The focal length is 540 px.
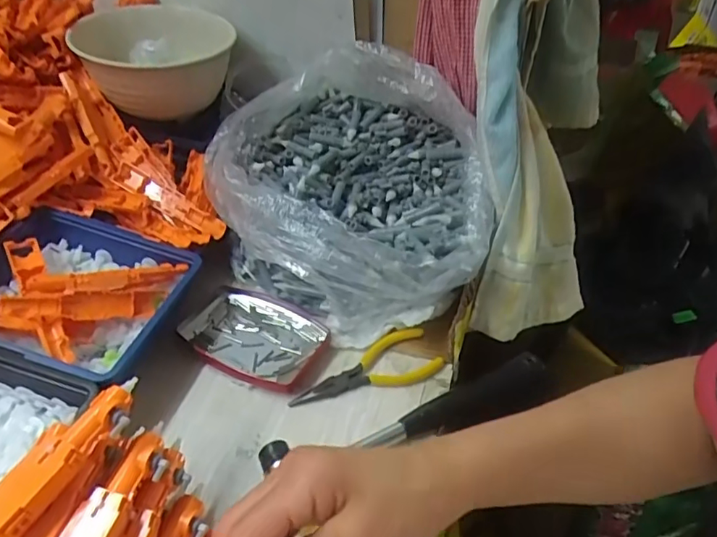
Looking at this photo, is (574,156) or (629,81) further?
(574,156)

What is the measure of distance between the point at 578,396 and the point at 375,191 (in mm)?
306

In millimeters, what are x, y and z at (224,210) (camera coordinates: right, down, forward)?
(-122, -53, 496)

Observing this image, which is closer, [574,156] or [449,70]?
[449,70]

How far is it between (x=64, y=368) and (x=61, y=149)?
0.253 meters

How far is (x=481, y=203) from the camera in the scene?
477 mm

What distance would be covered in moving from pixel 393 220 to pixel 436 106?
0.123 metres

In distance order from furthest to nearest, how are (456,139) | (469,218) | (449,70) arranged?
1. (449,70)
2. (456,139)
3. (469,218)

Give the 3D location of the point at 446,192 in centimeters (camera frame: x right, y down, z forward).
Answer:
(8.8, -7.6, 54.3)

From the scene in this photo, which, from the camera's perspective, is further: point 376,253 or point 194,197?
point 194,197

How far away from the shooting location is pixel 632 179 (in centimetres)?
81.5

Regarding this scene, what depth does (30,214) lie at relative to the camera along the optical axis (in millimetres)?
480

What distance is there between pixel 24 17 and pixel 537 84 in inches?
20.07

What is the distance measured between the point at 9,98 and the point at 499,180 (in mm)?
471

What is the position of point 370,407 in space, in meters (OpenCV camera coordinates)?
(0.009, 0.110, 0.432)

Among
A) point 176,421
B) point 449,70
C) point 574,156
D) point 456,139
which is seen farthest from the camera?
point 574,156

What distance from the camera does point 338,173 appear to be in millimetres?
563

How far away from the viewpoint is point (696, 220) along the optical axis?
0.679m

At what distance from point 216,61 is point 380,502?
509mm

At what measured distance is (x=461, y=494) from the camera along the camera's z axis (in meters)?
0.250

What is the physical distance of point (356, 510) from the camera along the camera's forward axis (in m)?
0.226

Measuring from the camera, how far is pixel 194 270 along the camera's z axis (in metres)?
0.476

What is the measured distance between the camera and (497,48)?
1.418ft
